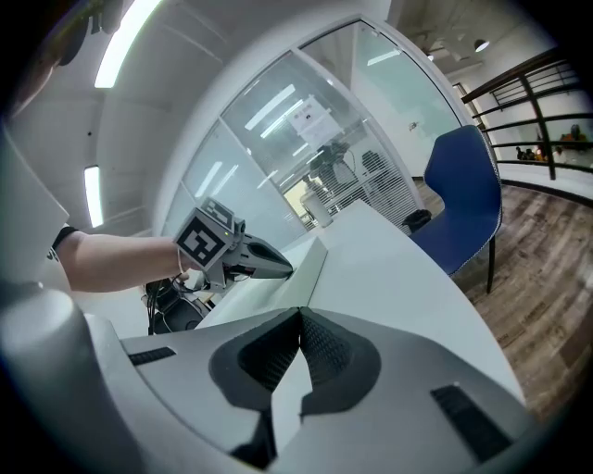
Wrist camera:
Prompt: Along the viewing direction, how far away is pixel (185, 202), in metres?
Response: 1.750 metres, roughly.

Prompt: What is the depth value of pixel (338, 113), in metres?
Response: Approximately 0.949 metres.

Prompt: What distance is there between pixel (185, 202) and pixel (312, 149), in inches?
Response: 77.3 inches

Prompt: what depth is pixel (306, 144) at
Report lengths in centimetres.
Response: 112.2 centimetres from the camera.

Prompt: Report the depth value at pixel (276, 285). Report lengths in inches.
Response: Roughly 10.0 inches from the viewpoint.

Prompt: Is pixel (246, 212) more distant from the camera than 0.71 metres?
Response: yes

